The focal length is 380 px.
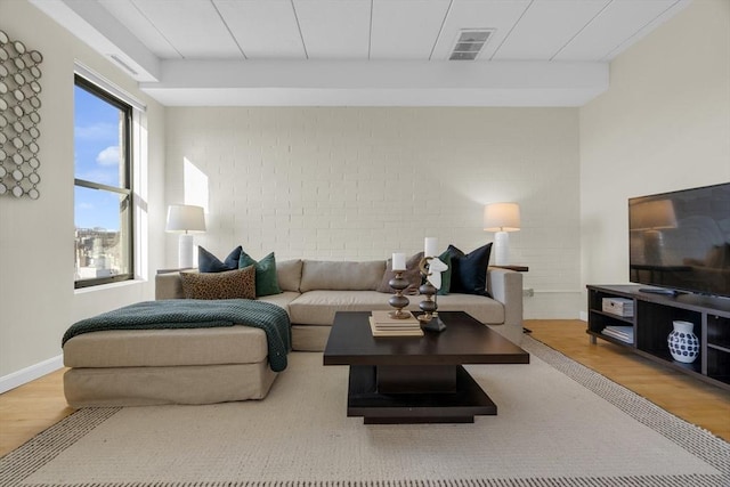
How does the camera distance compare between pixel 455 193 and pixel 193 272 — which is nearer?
pixel 193 272

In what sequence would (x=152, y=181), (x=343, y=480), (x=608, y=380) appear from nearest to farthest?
1. (x=343, y=480)
2. (x=608, y=380)
3. (x=152, y=181)

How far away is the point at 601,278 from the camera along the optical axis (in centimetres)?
386

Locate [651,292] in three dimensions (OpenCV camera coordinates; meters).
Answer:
(2.09, 0.36, 2.74)

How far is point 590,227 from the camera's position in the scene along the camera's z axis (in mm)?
4066

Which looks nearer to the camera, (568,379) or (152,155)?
(568,379)

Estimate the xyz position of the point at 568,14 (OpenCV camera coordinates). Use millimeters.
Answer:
(1621, -1826, 2994)

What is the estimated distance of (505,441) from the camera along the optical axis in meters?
1.65

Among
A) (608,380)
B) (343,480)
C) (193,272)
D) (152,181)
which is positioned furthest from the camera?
(152,181)

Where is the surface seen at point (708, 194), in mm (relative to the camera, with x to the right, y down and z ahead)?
(2119, -302, 2316)

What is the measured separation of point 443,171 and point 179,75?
9.41ft

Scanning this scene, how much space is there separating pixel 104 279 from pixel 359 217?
2.52 metres

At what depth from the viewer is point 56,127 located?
8.95 feet

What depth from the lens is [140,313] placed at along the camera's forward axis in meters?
2.25

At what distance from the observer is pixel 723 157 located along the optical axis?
101 inches

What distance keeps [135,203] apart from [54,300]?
143 cm

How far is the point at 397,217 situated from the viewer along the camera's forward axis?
421 centimetres

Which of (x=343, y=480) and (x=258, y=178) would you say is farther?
(x=258, y=178)

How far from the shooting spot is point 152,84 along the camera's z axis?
3.68 meters

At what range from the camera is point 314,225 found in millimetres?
4188

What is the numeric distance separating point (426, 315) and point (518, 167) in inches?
108

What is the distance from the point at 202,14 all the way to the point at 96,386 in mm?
2762

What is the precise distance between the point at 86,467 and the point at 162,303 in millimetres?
1231
